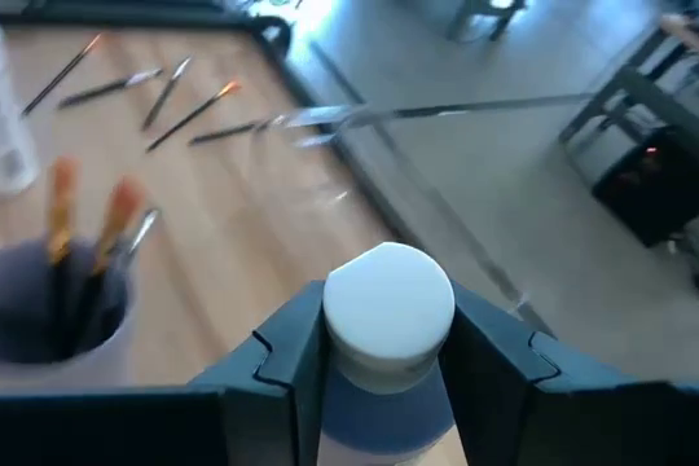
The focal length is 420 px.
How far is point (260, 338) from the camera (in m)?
0.072
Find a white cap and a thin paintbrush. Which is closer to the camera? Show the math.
White cap: at (387, 291), depth ≈ 9.1 cm
Thin paintbrush: at (126, 198), depth ≈ 20.4 cm
Compare the depths: 9.1 < 20.4
Closer to the camera: white cap
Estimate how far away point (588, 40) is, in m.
4.290
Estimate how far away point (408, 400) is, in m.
0.098
